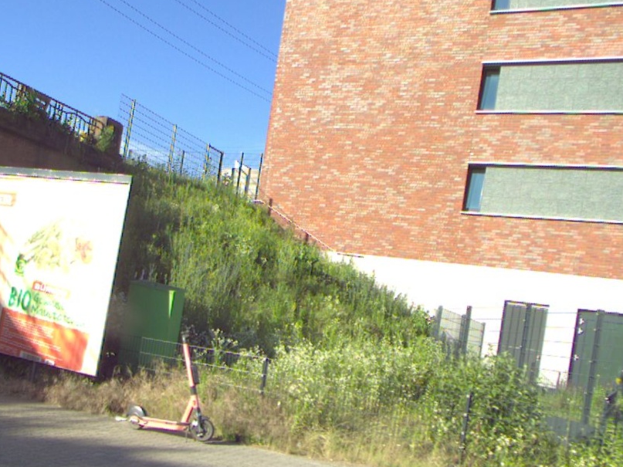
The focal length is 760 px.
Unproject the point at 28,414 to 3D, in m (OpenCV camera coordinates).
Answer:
(-3.34, 2.04, 8.52)

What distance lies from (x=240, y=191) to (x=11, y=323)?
1756 cm

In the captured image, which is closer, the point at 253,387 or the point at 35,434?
the point at 35,434

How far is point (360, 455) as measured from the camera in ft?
27.9

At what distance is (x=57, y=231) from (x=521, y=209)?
16.6 m

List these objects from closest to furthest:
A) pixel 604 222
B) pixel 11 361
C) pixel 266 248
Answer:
pixel 11 361 < pixel 266 248 < pixel 604 222

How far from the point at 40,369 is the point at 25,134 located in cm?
879

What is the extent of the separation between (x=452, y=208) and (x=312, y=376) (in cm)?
1511

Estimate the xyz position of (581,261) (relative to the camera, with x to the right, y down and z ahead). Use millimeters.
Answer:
(7596, 855, 23096)

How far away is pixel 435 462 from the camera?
8187 mm

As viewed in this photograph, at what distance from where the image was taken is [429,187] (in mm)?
25114

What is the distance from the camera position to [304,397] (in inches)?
372

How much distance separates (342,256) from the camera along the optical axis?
25.8 meters

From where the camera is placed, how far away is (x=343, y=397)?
32.0 ft

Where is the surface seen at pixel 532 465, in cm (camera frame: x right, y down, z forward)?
(233, 239, 829)

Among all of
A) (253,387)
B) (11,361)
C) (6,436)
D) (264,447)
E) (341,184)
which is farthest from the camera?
(341,184)

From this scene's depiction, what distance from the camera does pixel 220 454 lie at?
7.74m

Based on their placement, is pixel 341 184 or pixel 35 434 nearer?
pixel 35 434

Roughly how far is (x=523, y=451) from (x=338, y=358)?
380 centimetres

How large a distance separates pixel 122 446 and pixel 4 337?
4246 mm

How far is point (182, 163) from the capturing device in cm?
2890

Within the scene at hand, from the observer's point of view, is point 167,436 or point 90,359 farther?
point 90,359

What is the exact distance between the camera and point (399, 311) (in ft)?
64.8
